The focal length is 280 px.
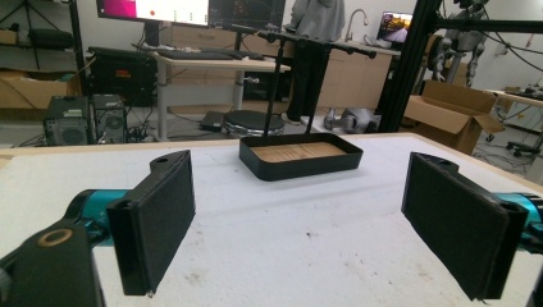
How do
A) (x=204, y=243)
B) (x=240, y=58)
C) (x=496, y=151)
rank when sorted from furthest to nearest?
(x=496, y=151)
(x=240, y=58)
(x=204, y=243)

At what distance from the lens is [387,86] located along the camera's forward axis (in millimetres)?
3579

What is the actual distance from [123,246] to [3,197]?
0.328 metres

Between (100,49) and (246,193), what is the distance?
2.677 meters

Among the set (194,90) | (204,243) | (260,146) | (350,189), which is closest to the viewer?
(204,243)

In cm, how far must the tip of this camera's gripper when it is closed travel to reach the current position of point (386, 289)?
19.8

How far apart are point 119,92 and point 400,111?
2.354 m

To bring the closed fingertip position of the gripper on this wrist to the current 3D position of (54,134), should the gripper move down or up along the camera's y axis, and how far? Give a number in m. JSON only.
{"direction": "up", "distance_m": 0.092}

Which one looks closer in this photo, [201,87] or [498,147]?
[201,87]

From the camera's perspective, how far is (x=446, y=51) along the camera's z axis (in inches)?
126.49

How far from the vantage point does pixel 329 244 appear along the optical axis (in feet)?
0.950

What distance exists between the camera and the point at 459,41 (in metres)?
3.073

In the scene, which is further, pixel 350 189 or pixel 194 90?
pixel 194 90

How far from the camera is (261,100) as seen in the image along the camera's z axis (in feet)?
9.830

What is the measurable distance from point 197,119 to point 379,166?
7.454ft

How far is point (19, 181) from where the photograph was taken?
0.313 m

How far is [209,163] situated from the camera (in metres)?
0.421

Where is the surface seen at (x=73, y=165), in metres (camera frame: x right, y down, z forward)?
(-0.257, 0.016, 0.358)

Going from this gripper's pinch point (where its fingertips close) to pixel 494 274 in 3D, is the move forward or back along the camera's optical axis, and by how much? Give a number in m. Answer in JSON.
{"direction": "back", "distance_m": 0.049}

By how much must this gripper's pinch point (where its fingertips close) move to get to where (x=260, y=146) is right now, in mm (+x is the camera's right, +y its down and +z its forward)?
(-29, -20, 365)

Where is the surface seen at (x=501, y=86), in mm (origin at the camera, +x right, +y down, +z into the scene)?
(3946, -1157, 4735)

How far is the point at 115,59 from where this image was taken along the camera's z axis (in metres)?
2.415

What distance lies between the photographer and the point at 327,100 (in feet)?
10.942

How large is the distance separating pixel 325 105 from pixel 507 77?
12.085ft

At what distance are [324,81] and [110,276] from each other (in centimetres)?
322.0

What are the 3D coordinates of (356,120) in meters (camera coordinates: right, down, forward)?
(0.775, -0.299, 2.536)

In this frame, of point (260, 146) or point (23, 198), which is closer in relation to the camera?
point (23, 198)
